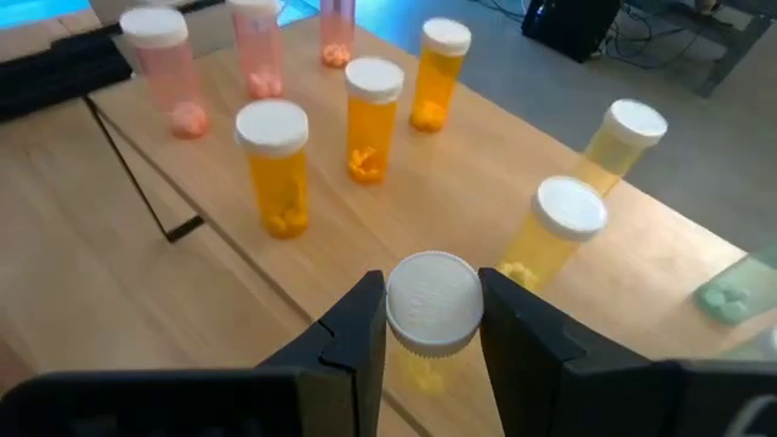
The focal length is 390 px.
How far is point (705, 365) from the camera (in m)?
0.036
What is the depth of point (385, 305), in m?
0.092
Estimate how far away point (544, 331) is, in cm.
6.9
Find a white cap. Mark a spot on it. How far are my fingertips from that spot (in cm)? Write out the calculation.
Where the fingertips would meet: at (434, 286), depth ≈ 10.9 cm
White cap: at (432, 284), depth ≈ 9.9 cm
Forward = object depth − fingertip depth = 9.9 − 10.9 = -1.0 cm
Right of the fingertips ≈ -0.1 cm
Down from the fingertips ≈ -0.2 cm
Distance = √(forward² + right² + down²) = √((-1.0)² + (-0.1)² + (-0.2)²) = 1.0 cm
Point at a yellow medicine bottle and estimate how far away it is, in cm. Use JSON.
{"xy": [567, 214], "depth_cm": 13.6}
